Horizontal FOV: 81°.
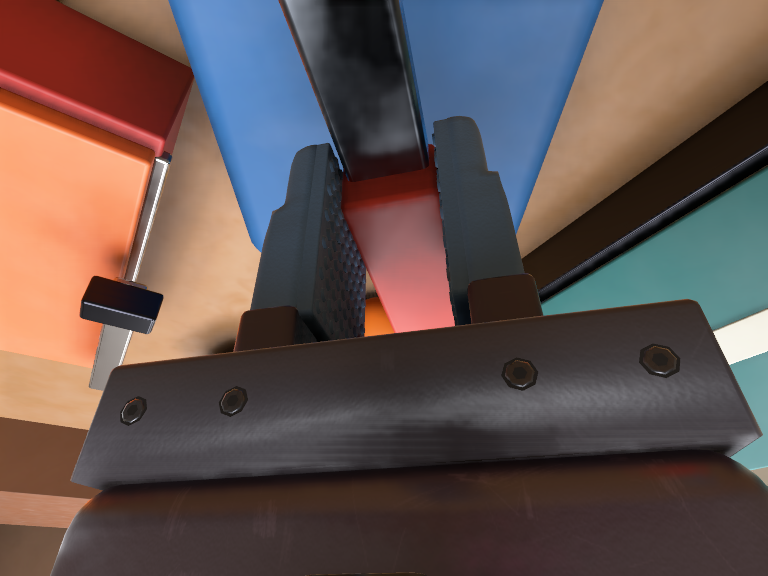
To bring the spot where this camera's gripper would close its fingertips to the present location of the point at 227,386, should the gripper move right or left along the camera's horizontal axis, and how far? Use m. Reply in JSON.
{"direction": "left", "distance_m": 0.028}

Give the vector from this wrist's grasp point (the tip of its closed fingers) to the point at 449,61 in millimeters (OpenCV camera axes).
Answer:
(20, -53, 34)

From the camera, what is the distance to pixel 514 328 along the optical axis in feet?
0.217

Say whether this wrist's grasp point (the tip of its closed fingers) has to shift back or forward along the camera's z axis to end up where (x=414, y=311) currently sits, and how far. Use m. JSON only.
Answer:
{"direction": "forward", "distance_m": 0.025}

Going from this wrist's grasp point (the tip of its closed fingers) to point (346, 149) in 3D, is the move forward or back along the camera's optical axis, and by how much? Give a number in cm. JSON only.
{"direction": "back", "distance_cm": 1.9}

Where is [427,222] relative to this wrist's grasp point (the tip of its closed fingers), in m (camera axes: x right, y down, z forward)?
(0.008, 0.012, -0.011)

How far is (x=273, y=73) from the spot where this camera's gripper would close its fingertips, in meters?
0.077

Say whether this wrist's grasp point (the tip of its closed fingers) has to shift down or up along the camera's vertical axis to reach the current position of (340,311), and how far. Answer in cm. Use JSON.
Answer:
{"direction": "down", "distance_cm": 3.4}

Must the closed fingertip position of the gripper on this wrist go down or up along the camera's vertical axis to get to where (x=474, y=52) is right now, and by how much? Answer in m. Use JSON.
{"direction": "up", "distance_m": 0.055}

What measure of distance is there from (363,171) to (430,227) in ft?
0.074

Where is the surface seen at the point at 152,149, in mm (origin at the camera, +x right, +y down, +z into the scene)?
(-97, -58, 188)

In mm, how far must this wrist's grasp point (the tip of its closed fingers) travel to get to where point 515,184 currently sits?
102

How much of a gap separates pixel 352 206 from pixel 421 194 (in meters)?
0.018

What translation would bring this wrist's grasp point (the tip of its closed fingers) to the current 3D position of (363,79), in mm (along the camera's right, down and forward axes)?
(-8, -15, -33)

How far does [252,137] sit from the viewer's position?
0.189m

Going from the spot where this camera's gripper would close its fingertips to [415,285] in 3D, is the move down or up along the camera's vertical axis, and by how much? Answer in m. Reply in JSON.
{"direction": "down", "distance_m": 0.028}

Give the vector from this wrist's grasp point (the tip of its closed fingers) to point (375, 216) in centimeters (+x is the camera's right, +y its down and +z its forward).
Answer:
(-0.5, 1.1, -1.2)

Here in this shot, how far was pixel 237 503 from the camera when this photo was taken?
60 millimetres

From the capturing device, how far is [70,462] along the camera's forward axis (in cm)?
140.7

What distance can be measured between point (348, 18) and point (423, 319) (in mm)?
98
